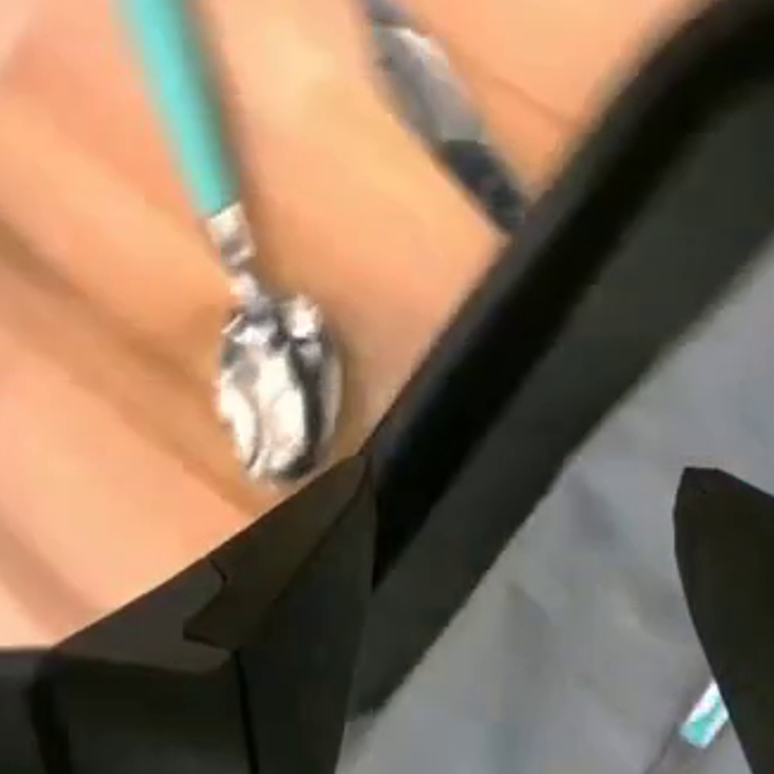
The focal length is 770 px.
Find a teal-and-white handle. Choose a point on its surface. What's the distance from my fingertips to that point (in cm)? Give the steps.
Where the fingertips would meet: at (526, 493), depth ≈ 11.0 cm
Teal-and-white handle: at (176, 91), depth ≈ 27.8 cm
Forward = object depth − fingertip depth = 27.8 − 11.0 = 16.8 cm
Right of the fingertips ≈ -11.1 cm
Down from the fingertips ≈ -11.7 cm
Straight-line distance = √(forward² + right² + down²) = √(16.8² + (-11.1)² + (-11.7)²) = 23.3 cm
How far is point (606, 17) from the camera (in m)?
0.238
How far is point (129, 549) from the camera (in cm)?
27.4
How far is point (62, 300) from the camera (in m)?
0.291
